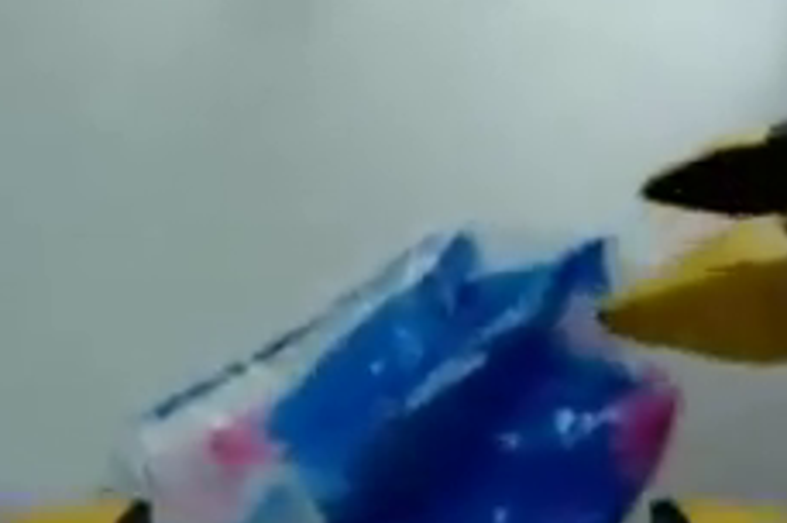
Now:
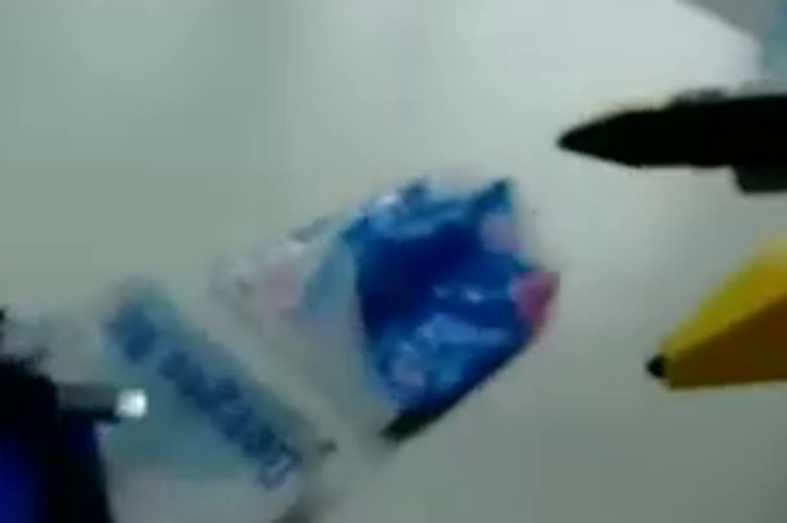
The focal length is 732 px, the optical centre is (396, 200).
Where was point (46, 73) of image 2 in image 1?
out of view
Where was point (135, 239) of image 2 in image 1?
[17, 379]
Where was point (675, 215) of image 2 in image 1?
out of view
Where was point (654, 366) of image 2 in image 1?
moved
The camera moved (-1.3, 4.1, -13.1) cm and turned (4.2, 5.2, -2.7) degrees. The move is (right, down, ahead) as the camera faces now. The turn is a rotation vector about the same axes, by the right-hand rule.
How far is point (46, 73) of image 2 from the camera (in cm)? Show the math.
Same point in image 1: out of view, so can't triangulate
Depth by eye ~ 39.0 cm
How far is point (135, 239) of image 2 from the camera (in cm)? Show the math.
Same point in image 1: (17, 379)
Lens distortion: too large to triangulate
Depth by eye ~ 29.7 cm
